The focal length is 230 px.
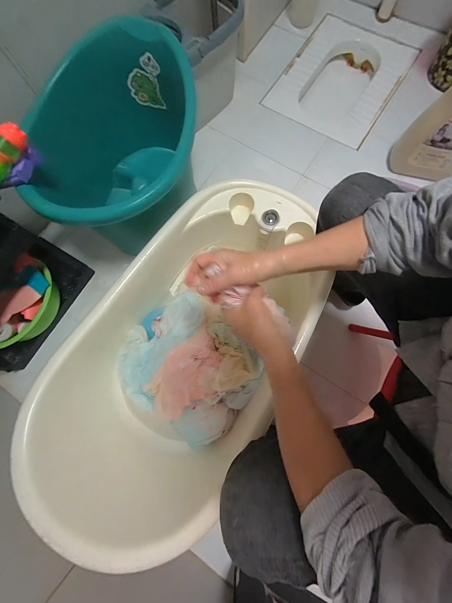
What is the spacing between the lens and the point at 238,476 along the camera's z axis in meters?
0.28

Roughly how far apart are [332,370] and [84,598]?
748mm

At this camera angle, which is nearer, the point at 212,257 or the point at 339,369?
the point at 212,257

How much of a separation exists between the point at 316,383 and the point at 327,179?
0.83 metres

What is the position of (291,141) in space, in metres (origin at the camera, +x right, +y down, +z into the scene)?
(0.264, -0.647, 0.941)

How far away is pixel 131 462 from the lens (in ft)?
1.79

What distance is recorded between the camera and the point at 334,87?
1047 millimetres

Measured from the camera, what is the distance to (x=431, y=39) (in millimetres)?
939

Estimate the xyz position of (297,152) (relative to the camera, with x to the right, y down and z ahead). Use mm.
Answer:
(293, -613, 952)

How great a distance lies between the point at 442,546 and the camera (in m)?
0.16

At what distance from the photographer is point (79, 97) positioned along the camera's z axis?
27.14 inches

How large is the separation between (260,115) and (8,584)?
4.677 ft

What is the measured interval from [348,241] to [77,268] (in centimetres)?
84.2

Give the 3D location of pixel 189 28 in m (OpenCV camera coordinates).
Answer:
(-0.124, -0.924, 0.787)

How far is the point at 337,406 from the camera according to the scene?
2.282 ft

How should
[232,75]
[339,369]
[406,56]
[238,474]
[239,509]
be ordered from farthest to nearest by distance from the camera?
[406,56]
[232,75]
[339,369]
[238,474]
[239,509]

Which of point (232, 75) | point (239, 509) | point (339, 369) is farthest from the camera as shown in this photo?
point (232, 75)

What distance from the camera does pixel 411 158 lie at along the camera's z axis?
78.2 centimetres

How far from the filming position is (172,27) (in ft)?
2.19

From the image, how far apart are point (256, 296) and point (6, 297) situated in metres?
0.70

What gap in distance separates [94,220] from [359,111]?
1.07 meters

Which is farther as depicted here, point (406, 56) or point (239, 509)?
point (406, 56)

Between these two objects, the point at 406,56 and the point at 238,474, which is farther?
the point at 406,56
